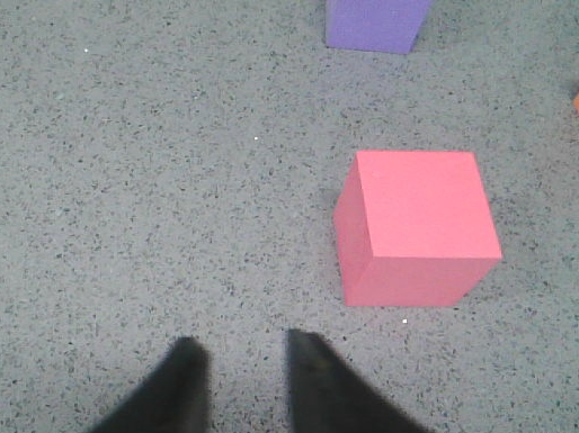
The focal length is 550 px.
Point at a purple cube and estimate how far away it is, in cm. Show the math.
Location: (375, 23)
Edge pixels: (324, 26), (420, 26)
Span in the image = 420 - 324 = 96 px
Actual span ≈ 6.5 cm
Distance from the camera = focal length × actual span / span in the image = 550 × 6.5 / 96 = 37.2 cm
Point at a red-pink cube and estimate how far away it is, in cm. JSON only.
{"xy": [415, 225], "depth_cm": 25.6}
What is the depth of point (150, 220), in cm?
31.7
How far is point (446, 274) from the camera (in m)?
0.266
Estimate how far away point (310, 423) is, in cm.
9.7
